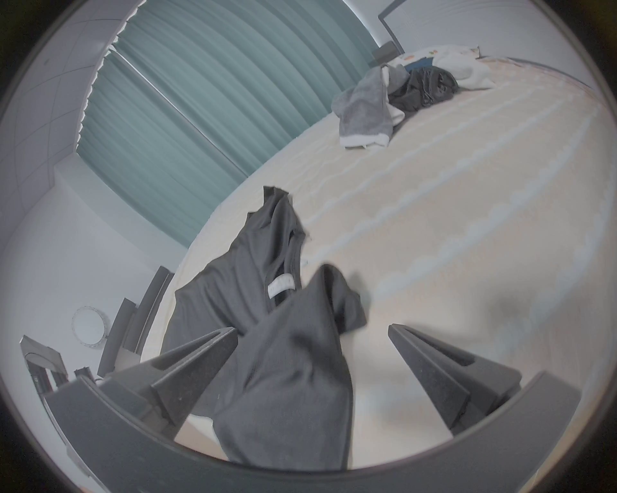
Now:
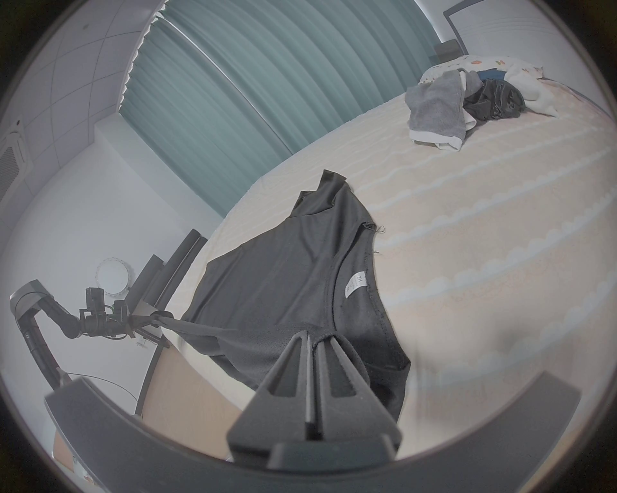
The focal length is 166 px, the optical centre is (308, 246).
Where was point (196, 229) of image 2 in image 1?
[164, 266]
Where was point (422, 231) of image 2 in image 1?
[344, 239]
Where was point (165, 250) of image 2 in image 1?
[135, 292]
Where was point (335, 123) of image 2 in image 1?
[285, 141]
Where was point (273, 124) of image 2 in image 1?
[226, 149]
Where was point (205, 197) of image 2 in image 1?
[169, 232]
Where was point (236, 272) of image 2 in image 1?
[195, 306]
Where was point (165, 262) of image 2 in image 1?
[137, 304]
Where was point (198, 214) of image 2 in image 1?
[163, 249]
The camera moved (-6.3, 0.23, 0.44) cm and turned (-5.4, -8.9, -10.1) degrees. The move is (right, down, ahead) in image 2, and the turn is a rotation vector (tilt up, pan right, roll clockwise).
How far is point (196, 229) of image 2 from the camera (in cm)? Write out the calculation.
Same point in image 1: (164, 266)
Lens distortion: too large to triangulate
Depth by eye ~ 218.0 cm
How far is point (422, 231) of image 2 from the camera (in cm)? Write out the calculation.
Same point in image 1: (344, 239)
Lens distortion: too large to triangulate
Depth by eye ~ 17.3 cm
